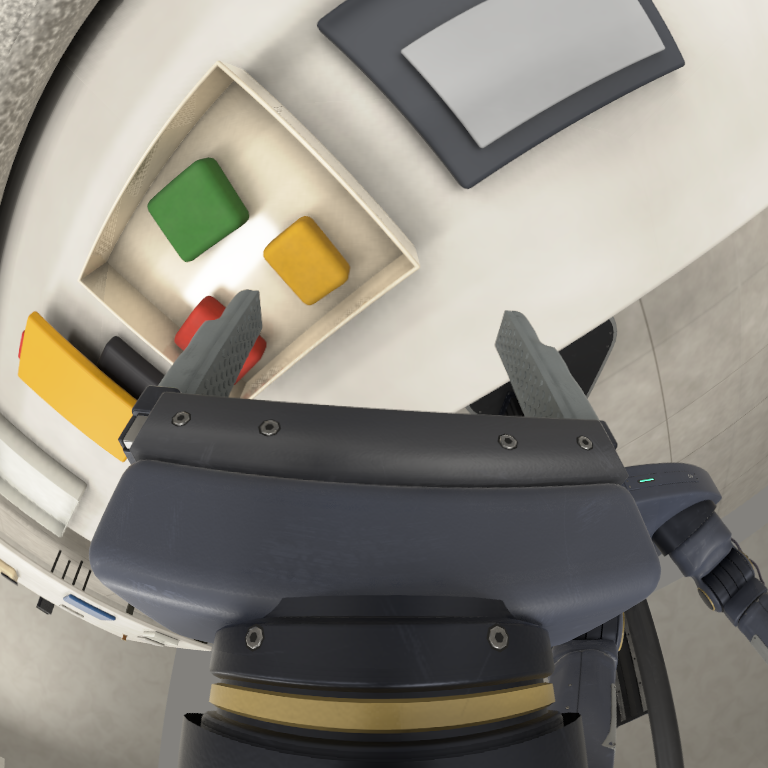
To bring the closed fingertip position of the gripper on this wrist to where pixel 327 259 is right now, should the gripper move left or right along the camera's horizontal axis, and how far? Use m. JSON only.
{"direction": "left", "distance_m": 0.046}

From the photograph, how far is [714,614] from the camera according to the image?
335.3 cm

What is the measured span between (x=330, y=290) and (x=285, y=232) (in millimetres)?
64

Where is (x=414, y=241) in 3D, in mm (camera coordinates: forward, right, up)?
(311, 28, 129)

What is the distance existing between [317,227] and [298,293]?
60 mm

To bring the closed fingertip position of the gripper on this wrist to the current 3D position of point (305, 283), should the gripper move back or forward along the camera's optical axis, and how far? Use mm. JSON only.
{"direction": "forward", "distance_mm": 135}

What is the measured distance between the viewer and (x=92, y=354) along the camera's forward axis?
1.246 ft

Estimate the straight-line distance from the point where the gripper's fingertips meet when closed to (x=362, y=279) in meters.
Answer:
0.18

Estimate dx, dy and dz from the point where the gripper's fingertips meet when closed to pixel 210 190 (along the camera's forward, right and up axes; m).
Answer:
(0.078, -0.138, 0.125)

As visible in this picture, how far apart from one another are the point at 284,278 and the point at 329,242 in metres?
0.05

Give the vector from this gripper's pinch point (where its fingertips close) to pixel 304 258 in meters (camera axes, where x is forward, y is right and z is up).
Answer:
(0.120, -0.065, 0.073)

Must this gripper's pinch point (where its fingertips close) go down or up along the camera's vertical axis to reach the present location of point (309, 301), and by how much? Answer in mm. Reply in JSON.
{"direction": "up", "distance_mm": 42}

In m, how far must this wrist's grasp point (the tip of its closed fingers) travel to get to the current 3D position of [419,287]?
0.19

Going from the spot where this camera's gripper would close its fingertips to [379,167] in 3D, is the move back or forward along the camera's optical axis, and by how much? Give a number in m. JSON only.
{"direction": "forward", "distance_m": 0.107}

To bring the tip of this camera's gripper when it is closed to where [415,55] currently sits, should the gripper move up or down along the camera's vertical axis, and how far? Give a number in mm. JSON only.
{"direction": "up", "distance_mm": 205}

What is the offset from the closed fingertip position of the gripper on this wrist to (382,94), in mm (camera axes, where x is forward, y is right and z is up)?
(66, 0, 203)

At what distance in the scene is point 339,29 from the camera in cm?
17.5

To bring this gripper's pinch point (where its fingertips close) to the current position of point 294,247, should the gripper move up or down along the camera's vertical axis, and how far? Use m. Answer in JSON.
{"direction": "up", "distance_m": 0.081}

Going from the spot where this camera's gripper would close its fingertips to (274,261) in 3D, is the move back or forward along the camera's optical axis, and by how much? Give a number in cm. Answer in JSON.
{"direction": "forward", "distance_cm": 12.1}

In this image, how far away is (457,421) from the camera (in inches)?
3.08
